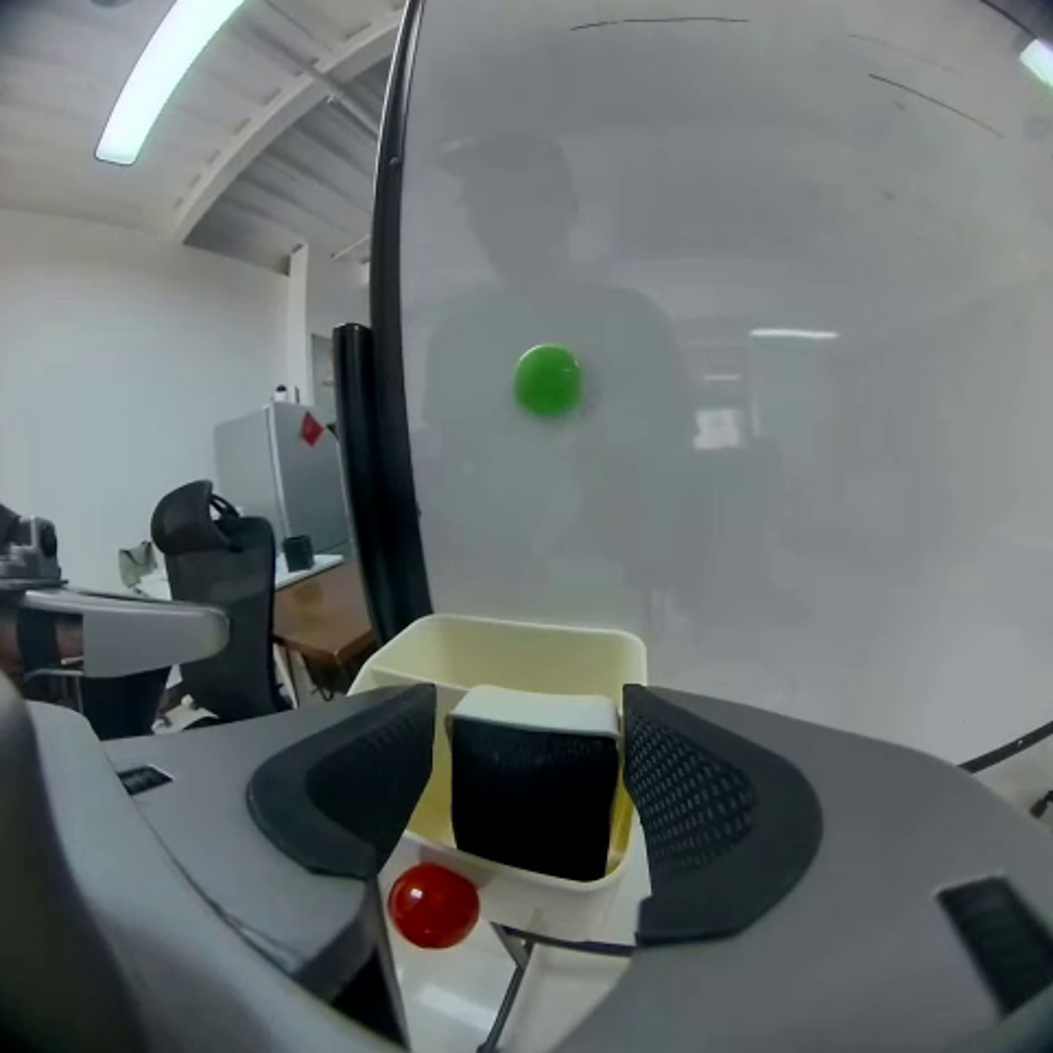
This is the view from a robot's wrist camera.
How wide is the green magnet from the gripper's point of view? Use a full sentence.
The green magnet is roughly 3.2 cm across.
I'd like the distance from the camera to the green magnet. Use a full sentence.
Seen from the camera, the green magnet lies at a depth of 14.8 cm.
